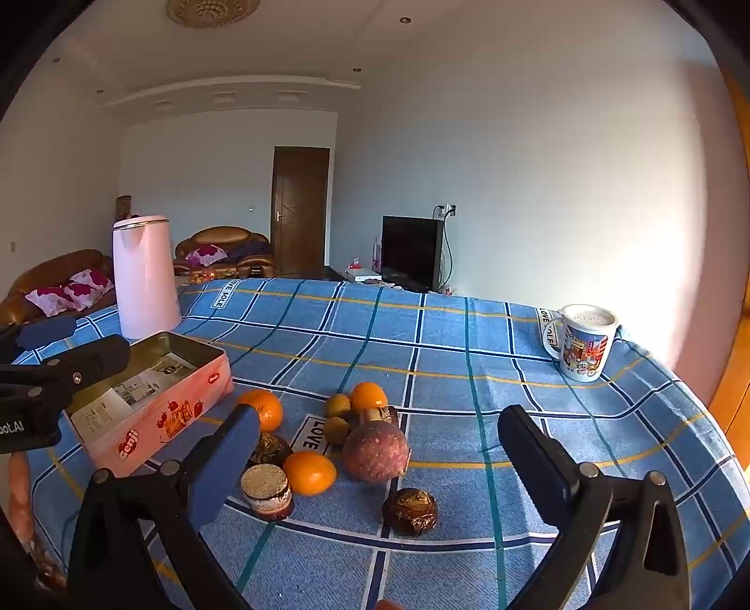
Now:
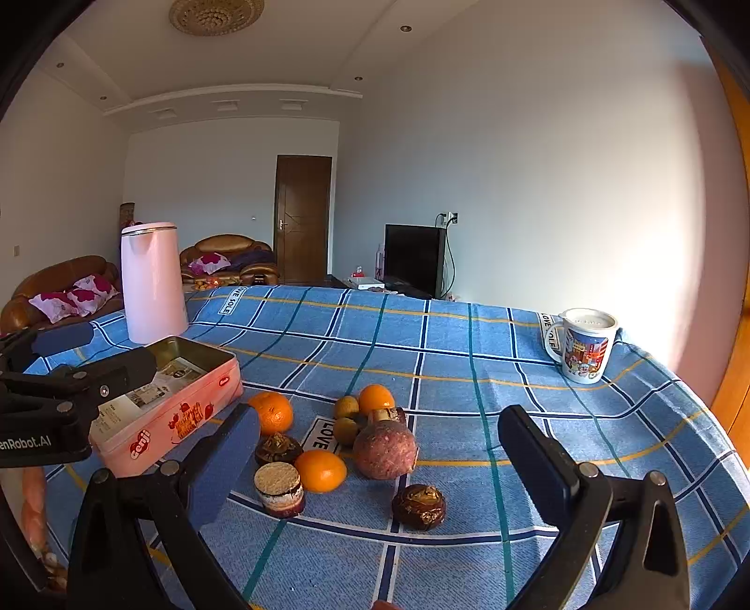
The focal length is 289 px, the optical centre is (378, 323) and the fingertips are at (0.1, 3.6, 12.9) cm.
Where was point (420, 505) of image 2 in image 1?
[411, 510]
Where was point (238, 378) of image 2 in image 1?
[228, 375]
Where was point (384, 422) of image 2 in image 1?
[375, 422]
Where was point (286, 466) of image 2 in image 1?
[274, 468]
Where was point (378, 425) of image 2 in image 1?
[369, 426]
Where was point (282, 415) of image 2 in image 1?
[272, 414]
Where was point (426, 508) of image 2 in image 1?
[417, 513]
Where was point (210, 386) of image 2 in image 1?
[200, 383]
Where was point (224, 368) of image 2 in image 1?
[214, 364]
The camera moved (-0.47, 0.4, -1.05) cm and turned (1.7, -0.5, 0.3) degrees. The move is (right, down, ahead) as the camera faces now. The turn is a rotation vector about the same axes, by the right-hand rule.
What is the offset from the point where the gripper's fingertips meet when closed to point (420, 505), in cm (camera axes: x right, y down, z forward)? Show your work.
Same point in image 1: (411, 510)
Lens distortion: too large to triangulate
Depth by eye ≈ 16.7 cm
Right of the camera ≈ 2.9 cm
Down from the camera ≈ 12.4 cm
Offset = (right, down, depth) - fingertips = (2.9, 12.4, 16.7) - (0.1, 3.6, 12.9) = (2.8, 8.8, 3.8) cm
Between the fingers? no
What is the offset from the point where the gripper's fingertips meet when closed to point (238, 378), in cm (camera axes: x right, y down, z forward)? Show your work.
Same point in image 1: (228, 375)
Lens distortion: too large to triangulate
Depth by eye ≈ 30.4 cm
Right of the camera ≈ -16.3 cm
Down from the camera ≈ 6.4 cm
Offset = (right, down, depth) - fingertips = (-16.3, 6.4, 30.4) - (0.1, 3.6, 12.9) = (-16.4, 2.8, 17.5) cm
Between the fingers? no
